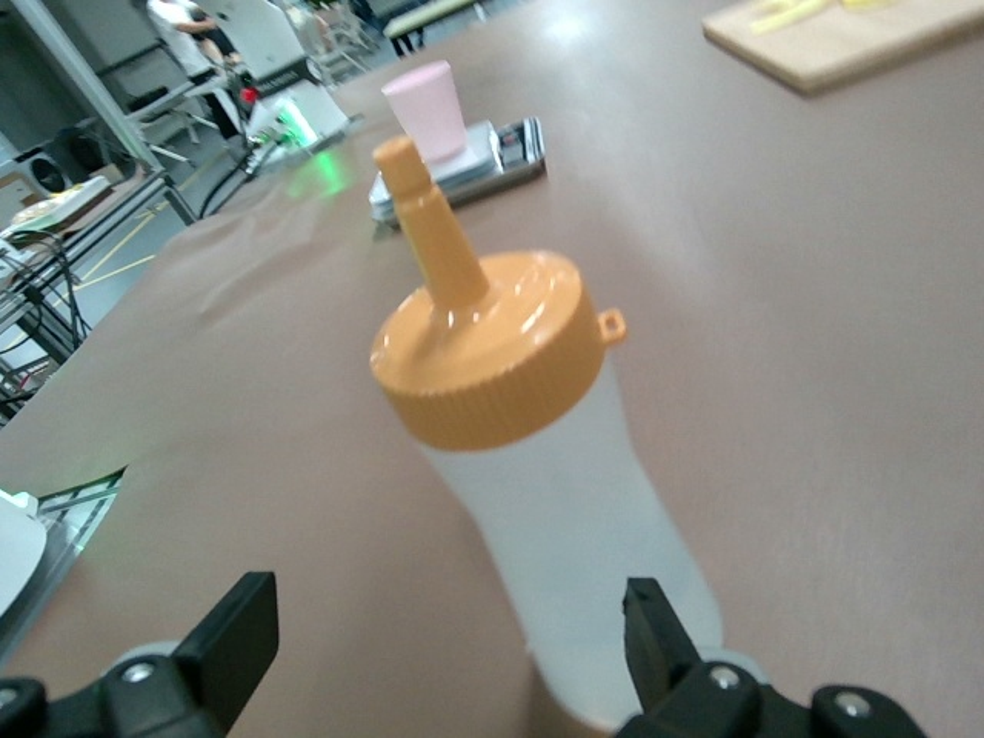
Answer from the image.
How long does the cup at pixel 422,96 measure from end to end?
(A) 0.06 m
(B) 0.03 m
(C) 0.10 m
C
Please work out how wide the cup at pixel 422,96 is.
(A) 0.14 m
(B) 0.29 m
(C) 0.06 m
C
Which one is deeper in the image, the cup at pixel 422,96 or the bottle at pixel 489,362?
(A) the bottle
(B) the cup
B
